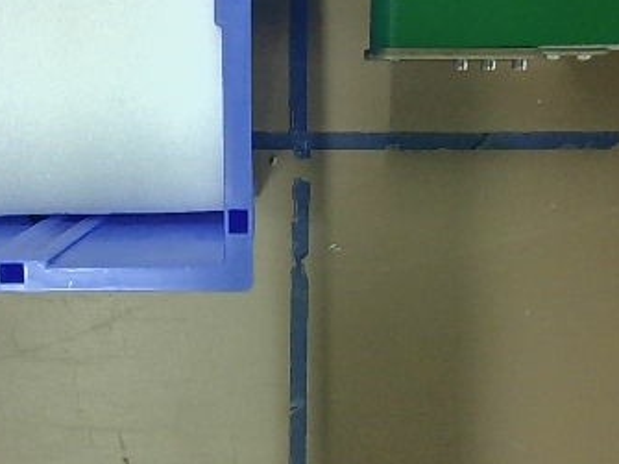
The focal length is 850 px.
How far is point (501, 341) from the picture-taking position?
1.661 ft

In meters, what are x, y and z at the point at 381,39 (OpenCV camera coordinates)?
(0.034, -0.092, 0.413)

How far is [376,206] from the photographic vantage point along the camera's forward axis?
0.492 meters

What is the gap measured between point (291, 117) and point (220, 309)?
0.118m

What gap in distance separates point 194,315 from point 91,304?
6.1 cm

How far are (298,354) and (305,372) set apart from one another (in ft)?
0.039

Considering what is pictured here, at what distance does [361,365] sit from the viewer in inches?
19.88

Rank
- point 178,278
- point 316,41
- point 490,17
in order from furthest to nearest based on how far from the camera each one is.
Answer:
point 316,41 > point 490,17 > point 178,278

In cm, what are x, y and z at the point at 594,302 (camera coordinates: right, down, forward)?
(16.3, 4.0, 50.5)

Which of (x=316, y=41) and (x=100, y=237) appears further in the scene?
(x=316, y=41)

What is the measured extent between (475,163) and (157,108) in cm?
18.1

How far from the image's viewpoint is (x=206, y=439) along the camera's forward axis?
50.8 cm

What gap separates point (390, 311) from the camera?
1.643 ft

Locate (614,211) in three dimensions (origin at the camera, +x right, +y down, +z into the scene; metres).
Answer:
(0.172, -0.012, 0.498)

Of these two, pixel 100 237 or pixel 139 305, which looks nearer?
pixel 100 237

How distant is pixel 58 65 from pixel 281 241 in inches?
6.20

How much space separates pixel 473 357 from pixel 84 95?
0.266 meters

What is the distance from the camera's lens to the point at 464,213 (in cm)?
49.4

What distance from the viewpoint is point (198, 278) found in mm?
351

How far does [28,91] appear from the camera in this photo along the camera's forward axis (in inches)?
17.33

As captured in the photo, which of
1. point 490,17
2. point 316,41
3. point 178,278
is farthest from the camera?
point 316,41

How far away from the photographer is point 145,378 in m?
0.501
